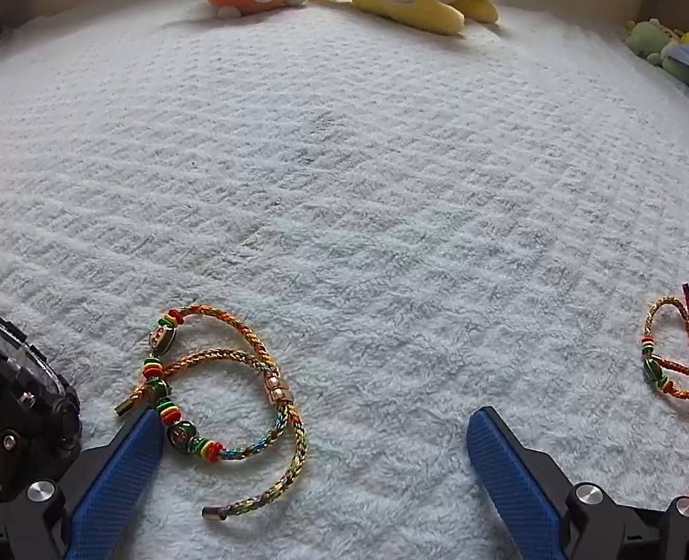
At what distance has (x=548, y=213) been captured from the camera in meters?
0.18

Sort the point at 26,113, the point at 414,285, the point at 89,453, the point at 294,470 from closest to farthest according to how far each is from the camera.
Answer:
the point at 89,453 → the point at 294,470 → the point at 414,285 → the point at 26,113

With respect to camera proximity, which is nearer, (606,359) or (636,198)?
(606,359)

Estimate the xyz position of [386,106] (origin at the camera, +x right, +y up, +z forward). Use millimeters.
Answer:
(28, 110, 235)

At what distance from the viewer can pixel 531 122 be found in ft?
0.82

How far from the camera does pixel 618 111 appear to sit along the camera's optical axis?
0.32 meters

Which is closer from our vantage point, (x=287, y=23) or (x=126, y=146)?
(x=126, y=146)

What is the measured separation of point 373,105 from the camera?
0.762 ft

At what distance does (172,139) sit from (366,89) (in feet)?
0.43

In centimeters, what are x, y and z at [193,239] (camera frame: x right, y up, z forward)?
(-6.0, 1.6, 15.0)

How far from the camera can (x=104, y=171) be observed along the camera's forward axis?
17.6 cm

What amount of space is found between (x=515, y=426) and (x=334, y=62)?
277mm

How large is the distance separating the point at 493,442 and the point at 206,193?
0.15 m

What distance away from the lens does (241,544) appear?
0.277ft

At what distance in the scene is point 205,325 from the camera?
12.6 cm

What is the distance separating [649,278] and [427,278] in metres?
0.13

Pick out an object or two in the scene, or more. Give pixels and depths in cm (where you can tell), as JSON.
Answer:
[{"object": "braided beaded bracelet", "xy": [238, 385]}, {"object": "pale blue blanket", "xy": [316, 189], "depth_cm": 17.4}]

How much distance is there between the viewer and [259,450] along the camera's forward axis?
10.0 centimetres
